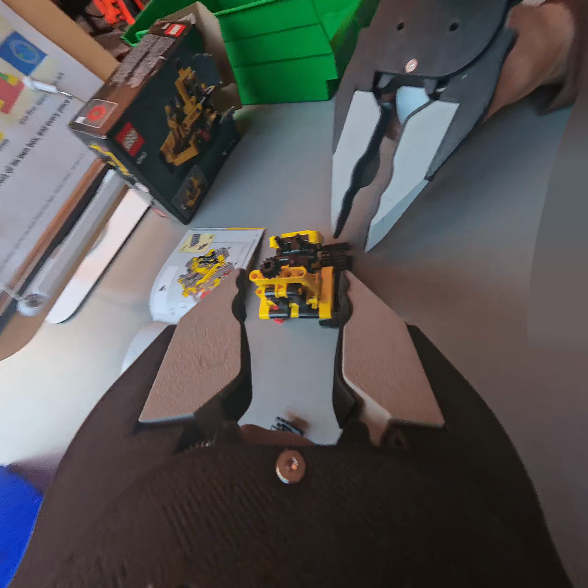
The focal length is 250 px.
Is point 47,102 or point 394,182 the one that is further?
point 47,102

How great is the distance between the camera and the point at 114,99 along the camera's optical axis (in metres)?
0.20

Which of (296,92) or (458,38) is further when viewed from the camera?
(296,92)

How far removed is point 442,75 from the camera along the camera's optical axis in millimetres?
140

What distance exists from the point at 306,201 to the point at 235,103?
0.21 m

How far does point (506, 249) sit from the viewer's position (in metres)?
0.19

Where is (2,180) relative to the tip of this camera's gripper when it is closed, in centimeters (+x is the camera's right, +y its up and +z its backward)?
(-25.8, 8.5, -6.7)

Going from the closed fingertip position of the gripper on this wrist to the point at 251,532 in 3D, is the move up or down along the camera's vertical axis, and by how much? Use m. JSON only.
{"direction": "down", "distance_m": 0.055}

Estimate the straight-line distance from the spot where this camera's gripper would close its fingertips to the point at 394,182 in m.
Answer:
0.10

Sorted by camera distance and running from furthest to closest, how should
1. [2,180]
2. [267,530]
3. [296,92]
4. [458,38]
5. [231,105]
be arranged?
[231,105] > [296,92] > [2,180] > [458,38] > [267,530]

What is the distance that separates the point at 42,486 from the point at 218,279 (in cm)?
25.3

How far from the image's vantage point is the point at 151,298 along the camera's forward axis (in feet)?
0.84

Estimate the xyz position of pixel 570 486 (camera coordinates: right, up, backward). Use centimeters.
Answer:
(14.9, -10.4, -13.3)

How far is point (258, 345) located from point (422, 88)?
0.728 ft

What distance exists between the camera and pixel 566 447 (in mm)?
139

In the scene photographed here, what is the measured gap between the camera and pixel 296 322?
0.22 metres

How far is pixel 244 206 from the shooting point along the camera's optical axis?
289mm

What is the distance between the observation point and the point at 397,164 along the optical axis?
167mm

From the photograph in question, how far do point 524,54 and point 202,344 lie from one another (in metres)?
0.25

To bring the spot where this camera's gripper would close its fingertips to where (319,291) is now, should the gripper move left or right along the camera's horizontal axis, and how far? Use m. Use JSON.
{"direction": "right", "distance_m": 0.019}

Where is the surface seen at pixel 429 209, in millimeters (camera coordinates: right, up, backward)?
(119, 74, -217)

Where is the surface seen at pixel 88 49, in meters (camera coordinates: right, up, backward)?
(-0.215, 0.257, -0.259)

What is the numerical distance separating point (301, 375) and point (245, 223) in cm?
17.7

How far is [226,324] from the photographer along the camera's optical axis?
0.09 metres

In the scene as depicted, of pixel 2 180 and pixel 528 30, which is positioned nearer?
pixel 528 30

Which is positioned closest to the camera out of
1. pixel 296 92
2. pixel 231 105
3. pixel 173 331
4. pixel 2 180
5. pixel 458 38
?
pixel 173 331

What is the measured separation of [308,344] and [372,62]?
0.657 ft
